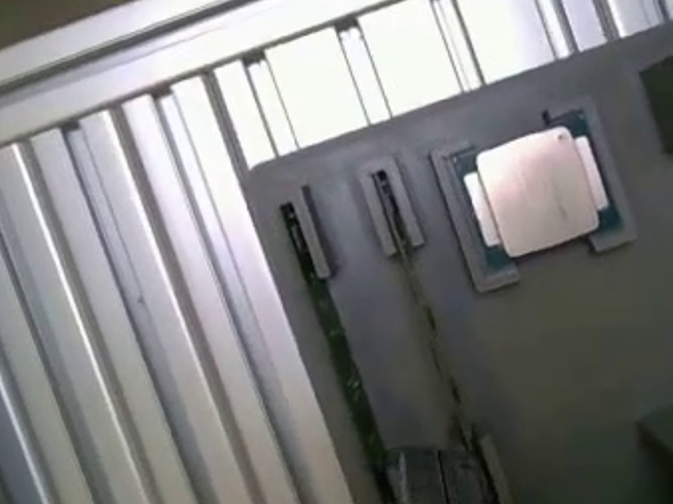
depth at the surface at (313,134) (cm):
31.7
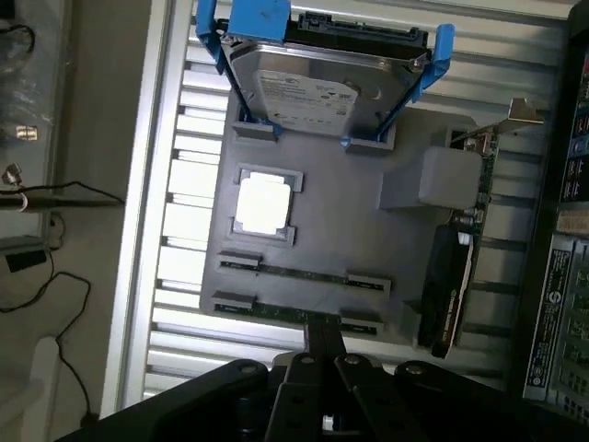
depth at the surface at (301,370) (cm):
10.3
